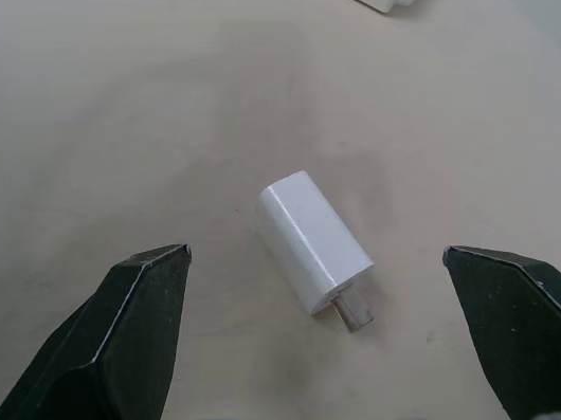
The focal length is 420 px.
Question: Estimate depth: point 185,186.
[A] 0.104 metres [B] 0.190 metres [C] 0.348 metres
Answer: [B] 0.190 metres

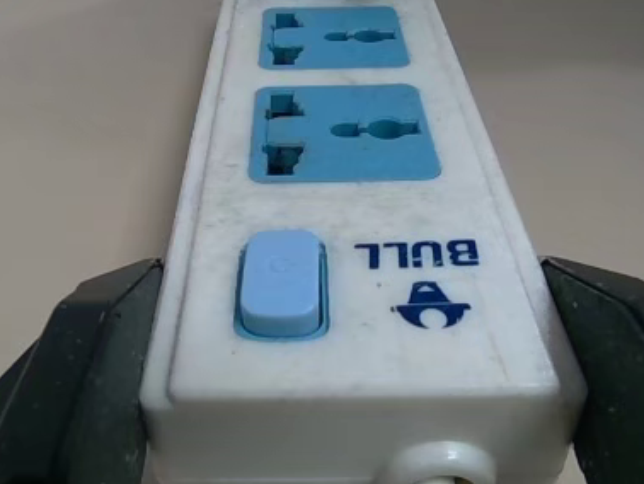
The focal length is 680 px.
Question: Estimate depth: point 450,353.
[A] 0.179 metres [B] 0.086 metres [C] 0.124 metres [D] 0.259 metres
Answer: [B] 0.086 metres

